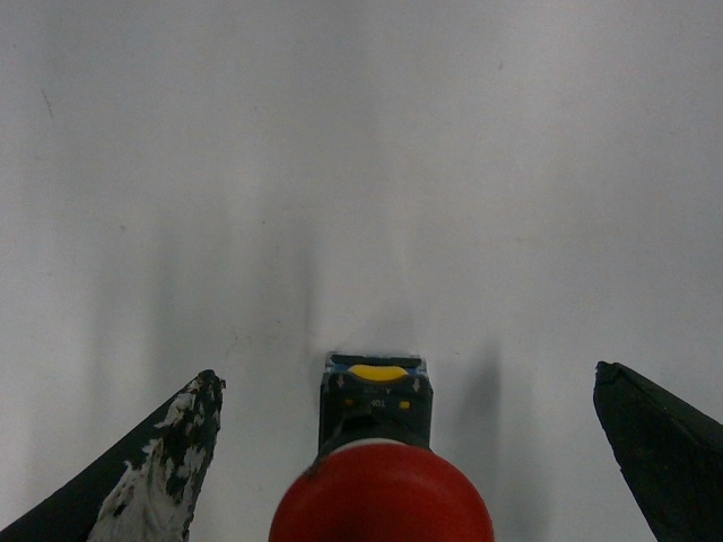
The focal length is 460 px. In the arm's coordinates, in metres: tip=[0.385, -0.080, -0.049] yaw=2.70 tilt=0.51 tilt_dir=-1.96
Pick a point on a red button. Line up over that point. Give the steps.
Red button: pixel (380, 503)
Where the gripper would land: (407, 357)
Offset right in the image: about -0.007 m
Offset up in the image: about -0.011 m
Image right, in the arm's axes = (cos(yaw), sin(yaw)) = (cos(2.70), sin(2.70)) = (-0.904, 0.427)
Image up, in the arm's axes = (-sin(yaw), cos(yaw)) = (-0.427, -0.904)
Move = offset right * image right + offset up * image up = -0.007 * (-0.904, 0.427) + (-0.011) * (-0.427, -0.904) = (0.011, 0.007) m
Goal = tip + move = (0.385, -0.080) + (0.011, 0.007) = (0.396, -0.073) m
Length of the move = sqrt(0.011^2 + 0.007^2) = 0.013 m
Lined up before moving (within 0.02 m)? 0.013 < 0.02, so yes
